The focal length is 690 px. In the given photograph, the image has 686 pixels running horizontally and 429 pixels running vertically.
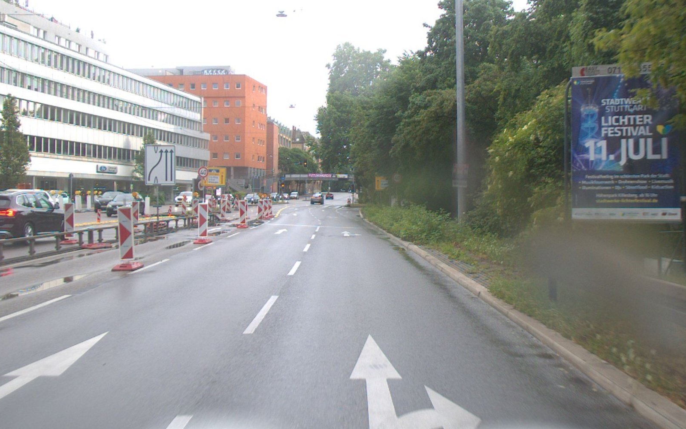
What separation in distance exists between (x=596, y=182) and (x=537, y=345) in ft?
18.0

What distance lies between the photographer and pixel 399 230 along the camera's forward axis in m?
27.2

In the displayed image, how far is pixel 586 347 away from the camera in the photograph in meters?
6.70

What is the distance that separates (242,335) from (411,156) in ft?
98.5

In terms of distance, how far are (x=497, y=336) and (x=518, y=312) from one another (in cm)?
134

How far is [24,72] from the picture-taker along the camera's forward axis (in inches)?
3171

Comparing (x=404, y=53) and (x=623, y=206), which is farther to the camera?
(x=404, y=53)

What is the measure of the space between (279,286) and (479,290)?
3.39 metres

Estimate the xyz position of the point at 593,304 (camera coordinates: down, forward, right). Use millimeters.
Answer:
(1058, 8429, 3085)

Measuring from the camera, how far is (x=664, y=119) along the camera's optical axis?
37.6ft

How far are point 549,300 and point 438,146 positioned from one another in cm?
2397

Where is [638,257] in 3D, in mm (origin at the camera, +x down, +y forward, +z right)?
(926, 15335, 6646)

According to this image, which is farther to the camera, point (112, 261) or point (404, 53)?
point (404, 53)

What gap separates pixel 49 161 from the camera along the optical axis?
7883cm

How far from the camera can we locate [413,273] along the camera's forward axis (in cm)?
1435

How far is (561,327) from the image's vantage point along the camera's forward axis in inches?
305

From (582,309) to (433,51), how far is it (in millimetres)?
32537

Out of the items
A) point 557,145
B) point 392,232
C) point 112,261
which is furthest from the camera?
point 392,232

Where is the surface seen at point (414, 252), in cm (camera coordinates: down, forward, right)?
(105, 2007, 207)

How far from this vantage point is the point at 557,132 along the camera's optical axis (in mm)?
17691

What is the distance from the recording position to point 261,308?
31.2 ft

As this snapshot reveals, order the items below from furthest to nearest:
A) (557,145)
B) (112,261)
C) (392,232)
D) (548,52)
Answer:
(392,232) → (548,52) → (557,145) → (112,261)
